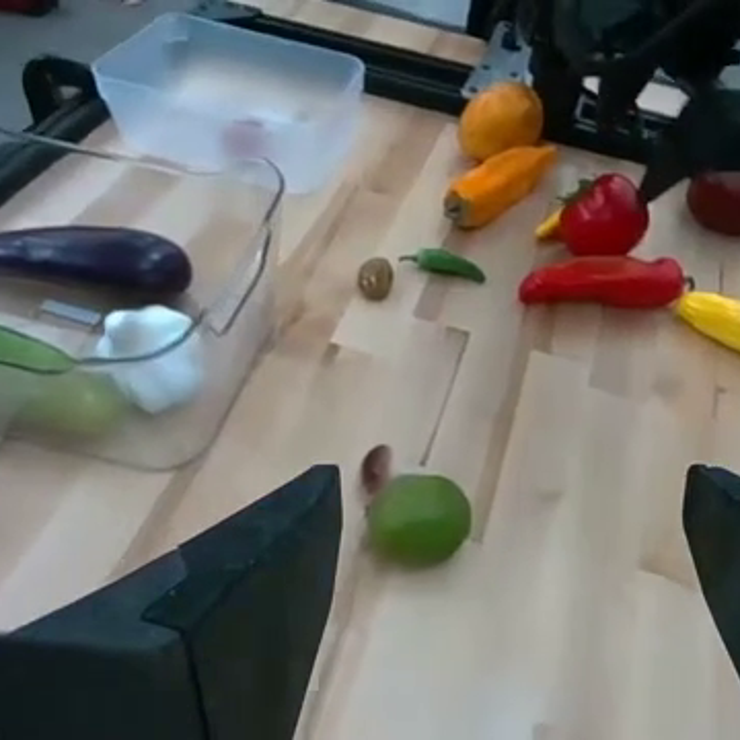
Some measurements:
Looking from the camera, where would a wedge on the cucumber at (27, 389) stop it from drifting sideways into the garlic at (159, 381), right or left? right
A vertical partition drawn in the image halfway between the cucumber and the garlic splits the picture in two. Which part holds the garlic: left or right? right
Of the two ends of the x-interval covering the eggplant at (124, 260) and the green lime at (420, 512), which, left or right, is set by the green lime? right
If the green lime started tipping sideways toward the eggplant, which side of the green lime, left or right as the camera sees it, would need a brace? left
